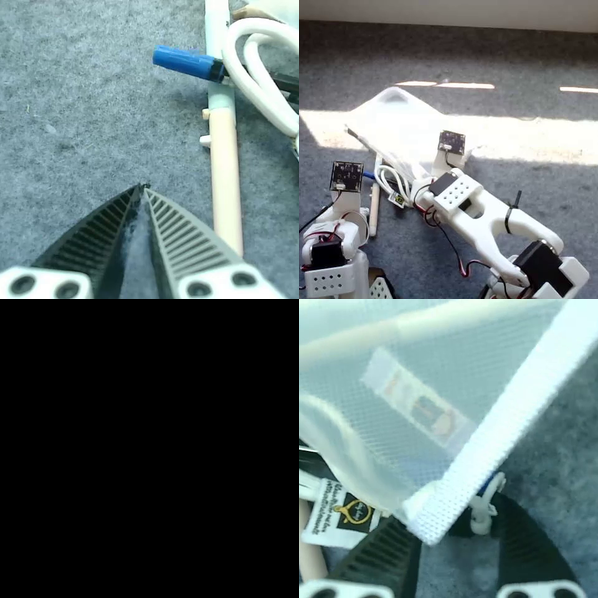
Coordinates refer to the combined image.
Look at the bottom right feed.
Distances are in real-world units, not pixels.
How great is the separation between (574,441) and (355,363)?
96 mm

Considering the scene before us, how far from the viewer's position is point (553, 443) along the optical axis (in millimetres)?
111

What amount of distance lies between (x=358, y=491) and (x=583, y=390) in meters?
0.096

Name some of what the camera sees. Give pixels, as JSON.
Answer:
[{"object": "translucent white mesh pouch", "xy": [415, 374]}]

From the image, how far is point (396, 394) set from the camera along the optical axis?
12.2 cm

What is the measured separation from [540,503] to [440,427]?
0.054 m

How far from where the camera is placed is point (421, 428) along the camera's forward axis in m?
0.123

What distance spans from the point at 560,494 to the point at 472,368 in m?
0.064

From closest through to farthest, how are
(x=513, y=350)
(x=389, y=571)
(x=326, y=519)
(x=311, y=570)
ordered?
(x=389, y=571) → (x=513, y=350) → (x=326, y=519) → (x=311, y=570)

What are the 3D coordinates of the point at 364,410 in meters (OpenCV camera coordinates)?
(-0.035, -0.016, 0.121)

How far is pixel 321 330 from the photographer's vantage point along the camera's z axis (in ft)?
0.400

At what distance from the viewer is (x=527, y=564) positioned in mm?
85

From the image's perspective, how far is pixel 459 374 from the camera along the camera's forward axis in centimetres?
11.3

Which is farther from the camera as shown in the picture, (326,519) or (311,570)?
(311,570)

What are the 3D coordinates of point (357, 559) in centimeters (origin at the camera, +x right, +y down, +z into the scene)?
(-2.7, 3.3, 8.6)

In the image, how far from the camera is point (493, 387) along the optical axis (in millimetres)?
111

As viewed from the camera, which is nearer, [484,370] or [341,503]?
[484,370]

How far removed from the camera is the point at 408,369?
118mm
